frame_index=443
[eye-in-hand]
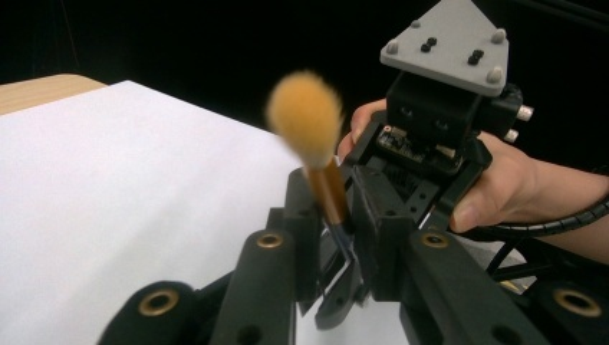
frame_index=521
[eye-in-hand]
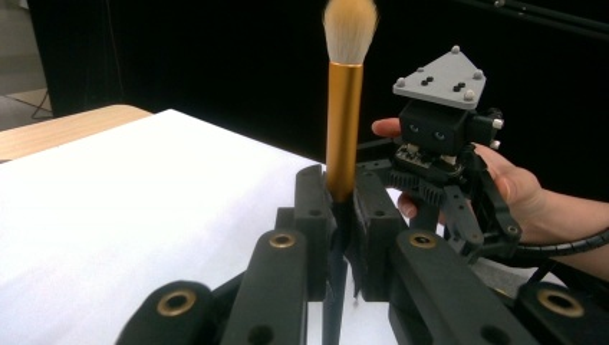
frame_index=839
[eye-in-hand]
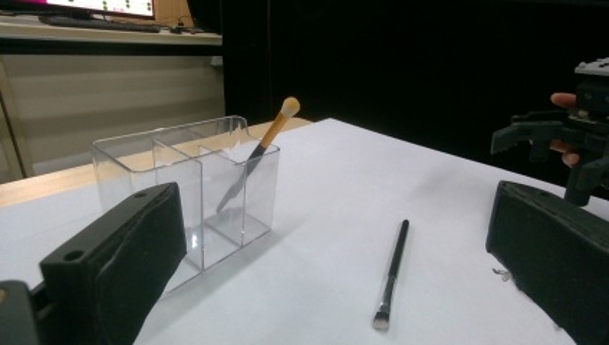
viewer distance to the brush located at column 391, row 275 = 26.1 centimetres
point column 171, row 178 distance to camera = 18.9 centimetres
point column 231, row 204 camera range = 24.4 centimetres
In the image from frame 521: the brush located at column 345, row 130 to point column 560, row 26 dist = 107.5 centimetres
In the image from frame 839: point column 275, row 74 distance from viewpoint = 156.1 centimetres
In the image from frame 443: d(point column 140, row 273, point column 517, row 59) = 107.8 centimetres
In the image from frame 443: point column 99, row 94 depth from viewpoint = 42.8 centimetres
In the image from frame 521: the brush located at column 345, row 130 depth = 8.7 centimetres
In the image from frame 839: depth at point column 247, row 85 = 148.0 centimetres
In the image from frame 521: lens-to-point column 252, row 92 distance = 117.9 centimetres
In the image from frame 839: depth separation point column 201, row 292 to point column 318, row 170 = 21.8 centimetres
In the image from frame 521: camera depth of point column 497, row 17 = 87.0 centimetres
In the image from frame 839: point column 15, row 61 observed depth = 109.0 centimetres
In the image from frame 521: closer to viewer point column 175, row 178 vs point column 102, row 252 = Point column 102, row 252
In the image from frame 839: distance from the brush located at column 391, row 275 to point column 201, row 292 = 15.2 centimetres
